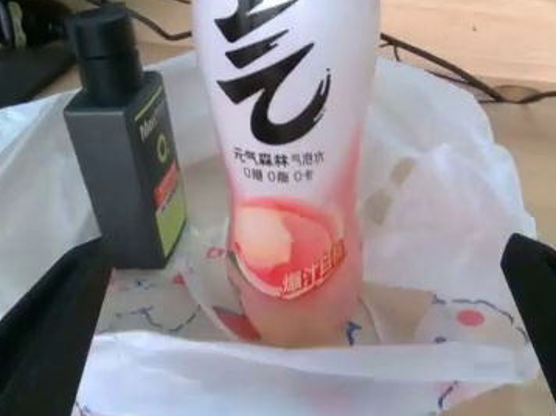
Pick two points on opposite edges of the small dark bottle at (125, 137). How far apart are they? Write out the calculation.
Real span ≈ 5.4 cm
Edges: (74, 147), (172, 129)
Span in pixels = √((172 - 74)² + (147 - 129)²) = 100 px
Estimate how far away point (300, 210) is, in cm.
19.3
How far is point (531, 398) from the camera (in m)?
0.223
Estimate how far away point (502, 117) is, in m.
0.392
